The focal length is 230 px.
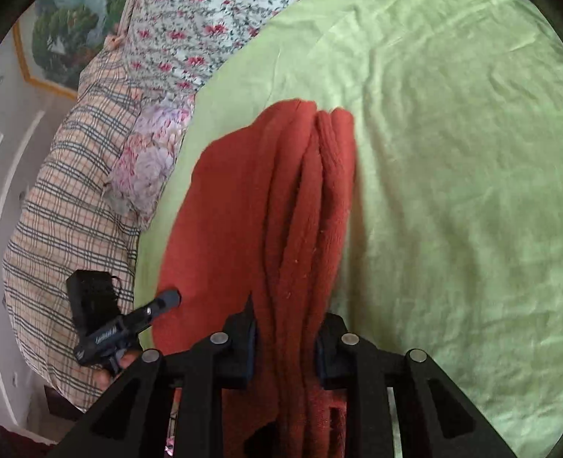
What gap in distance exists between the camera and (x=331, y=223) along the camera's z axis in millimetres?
107

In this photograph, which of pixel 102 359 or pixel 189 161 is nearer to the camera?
pixel 102 359

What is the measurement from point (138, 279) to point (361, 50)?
68.3 centimetres

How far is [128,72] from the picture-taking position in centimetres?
48.5

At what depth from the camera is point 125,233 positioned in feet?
2.052

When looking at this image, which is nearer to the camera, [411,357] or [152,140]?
[411,357]

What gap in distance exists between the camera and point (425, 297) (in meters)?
0.080

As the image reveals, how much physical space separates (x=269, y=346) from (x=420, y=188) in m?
0.108

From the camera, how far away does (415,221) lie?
0.324ft

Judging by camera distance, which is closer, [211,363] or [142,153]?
[211,363]

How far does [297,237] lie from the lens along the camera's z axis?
105 millimetres

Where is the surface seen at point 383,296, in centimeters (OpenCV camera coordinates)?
(4.9, 3.2, 9.9)

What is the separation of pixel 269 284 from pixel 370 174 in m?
0.092

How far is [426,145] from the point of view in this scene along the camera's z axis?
106 mm

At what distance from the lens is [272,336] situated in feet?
0.309

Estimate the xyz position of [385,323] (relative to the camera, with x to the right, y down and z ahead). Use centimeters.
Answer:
(4.8, 4.3, 9.1)

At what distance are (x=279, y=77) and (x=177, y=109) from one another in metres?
0.481

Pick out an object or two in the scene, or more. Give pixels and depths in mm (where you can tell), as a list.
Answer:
- rust-red garment [247,200]
- green sheet [450,178]: 88 mm
